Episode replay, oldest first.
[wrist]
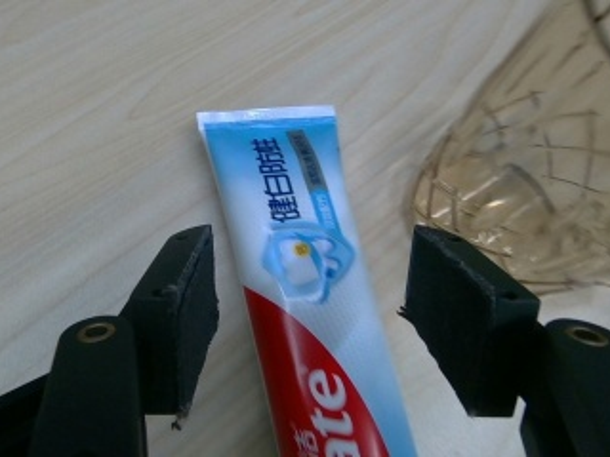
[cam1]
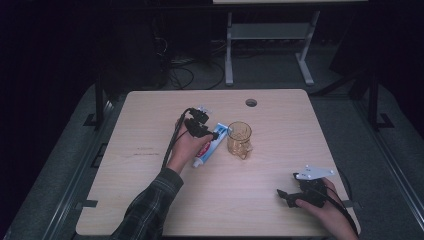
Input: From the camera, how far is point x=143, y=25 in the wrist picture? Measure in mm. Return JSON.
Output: {"value_mm": 191}
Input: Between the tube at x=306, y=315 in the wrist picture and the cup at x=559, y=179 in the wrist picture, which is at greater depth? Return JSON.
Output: {"value": "cup"}
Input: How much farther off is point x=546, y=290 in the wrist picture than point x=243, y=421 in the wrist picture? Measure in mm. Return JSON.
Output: {"value_mm": 34}
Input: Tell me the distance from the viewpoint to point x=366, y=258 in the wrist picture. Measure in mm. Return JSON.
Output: {"value_mm": 165}
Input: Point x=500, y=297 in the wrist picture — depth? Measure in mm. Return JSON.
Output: {"value_mm": 73}
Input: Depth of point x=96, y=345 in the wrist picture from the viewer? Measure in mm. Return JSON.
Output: {"value_mm": 62}
